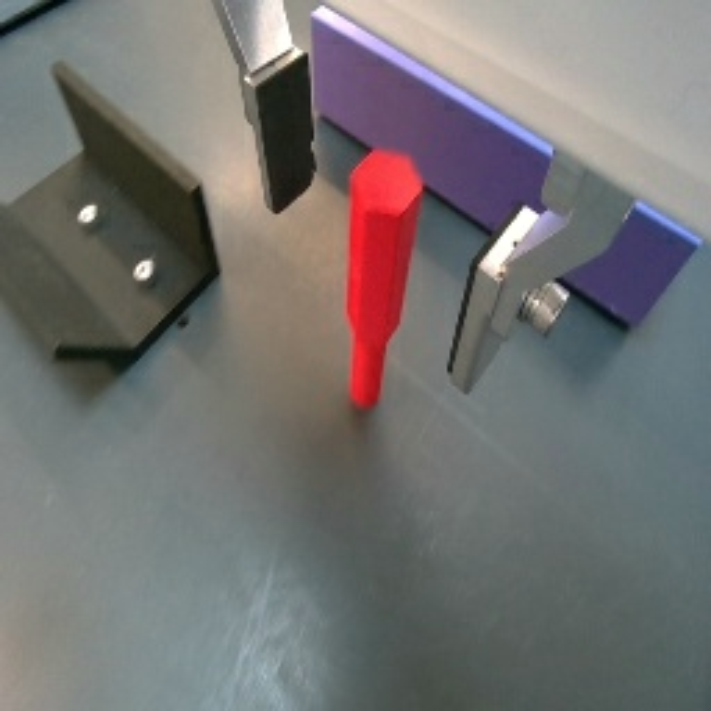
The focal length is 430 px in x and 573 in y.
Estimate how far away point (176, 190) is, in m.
0.21
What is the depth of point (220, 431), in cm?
20.6
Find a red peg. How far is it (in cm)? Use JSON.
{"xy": [387, 190], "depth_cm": 13.3}
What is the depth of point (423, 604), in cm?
17.8
